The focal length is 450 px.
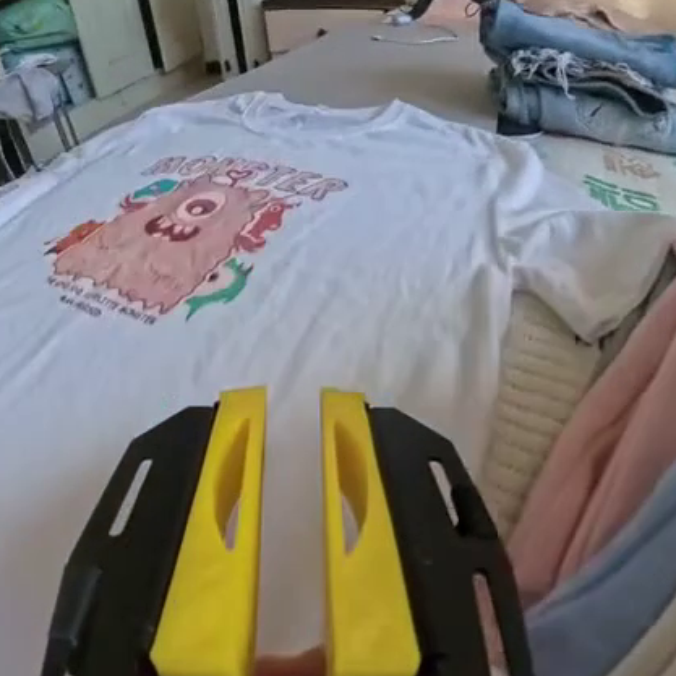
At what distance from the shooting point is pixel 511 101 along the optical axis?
2.087 ft

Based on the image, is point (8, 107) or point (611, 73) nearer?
point (611, 73)

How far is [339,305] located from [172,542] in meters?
0.296

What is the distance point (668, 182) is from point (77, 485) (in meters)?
0.778

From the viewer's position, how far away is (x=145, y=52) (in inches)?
100.78

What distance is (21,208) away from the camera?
0.520 metres

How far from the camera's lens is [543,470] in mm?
248

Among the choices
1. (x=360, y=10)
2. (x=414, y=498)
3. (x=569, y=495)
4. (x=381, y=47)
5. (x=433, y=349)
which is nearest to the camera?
(x=414, y=498)

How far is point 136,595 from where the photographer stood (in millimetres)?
60

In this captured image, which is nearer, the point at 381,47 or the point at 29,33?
the point at 381,47

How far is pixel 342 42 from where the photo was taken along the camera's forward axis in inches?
45.27

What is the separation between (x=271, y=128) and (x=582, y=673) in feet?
2.231

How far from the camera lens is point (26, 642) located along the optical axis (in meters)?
0.177

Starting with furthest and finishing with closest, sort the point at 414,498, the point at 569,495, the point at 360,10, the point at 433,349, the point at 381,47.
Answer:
the point at 360,10, the point at 381,47, the point at 433,349, the point at 569,495, the point at 414,498

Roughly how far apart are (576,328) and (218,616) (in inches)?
13.72

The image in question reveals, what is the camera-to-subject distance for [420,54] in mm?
1023

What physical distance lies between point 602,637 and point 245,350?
0.275m

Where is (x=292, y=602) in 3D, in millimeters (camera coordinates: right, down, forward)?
(-21, 133, 206)

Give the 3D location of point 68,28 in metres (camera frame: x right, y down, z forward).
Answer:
(-1.464, -1.840, 2.035)

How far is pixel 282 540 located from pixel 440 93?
0.801 metres

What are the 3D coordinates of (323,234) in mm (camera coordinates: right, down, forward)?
(-13, -98, 428)

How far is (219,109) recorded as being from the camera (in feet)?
2.293

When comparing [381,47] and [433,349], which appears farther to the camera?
[381,47]
